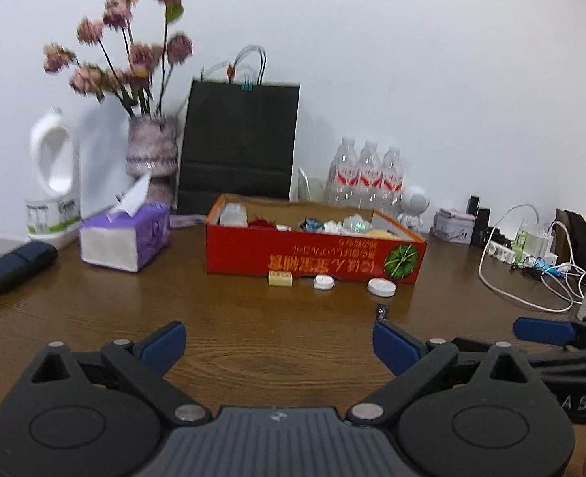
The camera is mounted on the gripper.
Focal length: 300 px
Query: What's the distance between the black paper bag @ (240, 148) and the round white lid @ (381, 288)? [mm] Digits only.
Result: 434
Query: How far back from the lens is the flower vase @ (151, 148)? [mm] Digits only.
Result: 624
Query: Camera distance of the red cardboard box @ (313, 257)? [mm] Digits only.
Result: 421
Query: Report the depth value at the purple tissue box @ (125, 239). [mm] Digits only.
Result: 362
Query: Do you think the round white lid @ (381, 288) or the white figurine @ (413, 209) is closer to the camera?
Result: round white lid
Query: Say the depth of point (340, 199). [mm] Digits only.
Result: 766
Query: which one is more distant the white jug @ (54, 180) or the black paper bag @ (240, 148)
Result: black paper bag
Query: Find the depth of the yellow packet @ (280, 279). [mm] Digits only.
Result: 401
